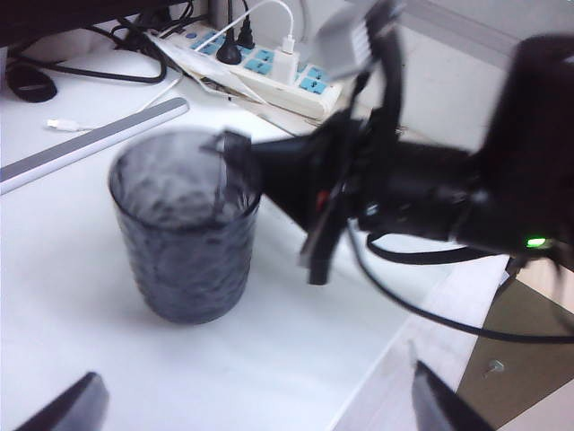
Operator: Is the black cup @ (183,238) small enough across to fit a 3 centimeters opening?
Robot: no
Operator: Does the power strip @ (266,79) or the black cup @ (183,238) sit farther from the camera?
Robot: Of the two, the power strip @ (266,79) and the black cup @ (183,238), the farther is the power strip.
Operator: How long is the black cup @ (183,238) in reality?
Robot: From one end to the other, the black cup @ (183,238) is roughly 12.3 centimeters.
